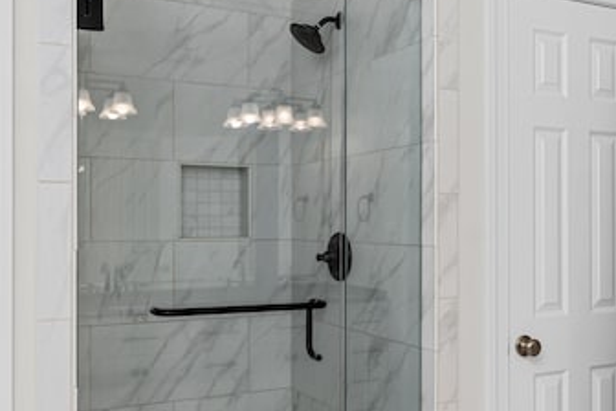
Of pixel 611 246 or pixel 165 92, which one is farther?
pixel 611 246

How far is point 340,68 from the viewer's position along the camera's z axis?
7.59 ft

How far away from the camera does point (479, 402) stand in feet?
7.41

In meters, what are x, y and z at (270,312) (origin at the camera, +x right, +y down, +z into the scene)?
(-0.12, 0.33, 2.25)

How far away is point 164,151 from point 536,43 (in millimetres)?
1241

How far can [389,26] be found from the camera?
2337 millimetres

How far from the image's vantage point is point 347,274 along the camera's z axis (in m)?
2.32

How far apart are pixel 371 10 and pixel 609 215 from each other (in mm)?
1075

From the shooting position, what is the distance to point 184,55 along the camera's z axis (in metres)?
2.10

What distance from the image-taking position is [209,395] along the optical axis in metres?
2.16

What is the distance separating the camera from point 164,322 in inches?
81.7

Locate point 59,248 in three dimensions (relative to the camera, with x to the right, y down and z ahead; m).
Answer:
(-0.58, 0.10, 1.73)

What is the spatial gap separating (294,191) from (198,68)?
0.46 meters

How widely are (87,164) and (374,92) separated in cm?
92

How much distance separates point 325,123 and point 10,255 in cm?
102

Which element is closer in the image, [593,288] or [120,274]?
[120,274]

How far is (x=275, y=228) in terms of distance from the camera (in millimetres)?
2232

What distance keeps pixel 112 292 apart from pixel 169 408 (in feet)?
1.26

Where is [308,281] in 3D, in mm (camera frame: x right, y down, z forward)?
(4, 240, 2288)

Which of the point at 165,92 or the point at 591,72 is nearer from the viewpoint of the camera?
the point at 165,92

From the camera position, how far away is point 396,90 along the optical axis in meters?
2.32
